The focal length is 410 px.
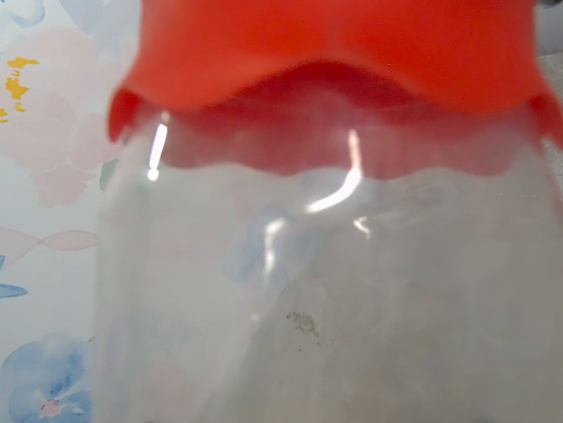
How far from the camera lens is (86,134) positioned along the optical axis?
50.6cm

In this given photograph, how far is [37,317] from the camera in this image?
20.10 inches

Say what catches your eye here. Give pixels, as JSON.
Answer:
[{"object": "slim clear jar", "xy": [329, 290]}]

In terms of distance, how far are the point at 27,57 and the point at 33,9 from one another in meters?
0.049

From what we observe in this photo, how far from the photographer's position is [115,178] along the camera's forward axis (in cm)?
48.3

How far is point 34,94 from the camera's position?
482 mm

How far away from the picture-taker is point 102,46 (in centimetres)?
50.1

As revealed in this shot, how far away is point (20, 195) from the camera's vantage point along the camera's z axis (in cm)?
48.9

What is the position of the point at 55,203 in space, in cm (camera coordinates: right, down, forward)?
(-25.9, -0.9, 50.3)

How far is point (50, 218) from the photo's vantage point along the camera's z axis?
0.503 metres

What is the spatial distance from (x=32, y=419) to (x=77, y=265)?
179mm

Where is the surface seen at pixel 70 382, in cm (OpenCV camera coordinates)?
(-25.6, 19.7, 53.3)

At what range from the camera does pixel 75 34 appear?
1.608 feet
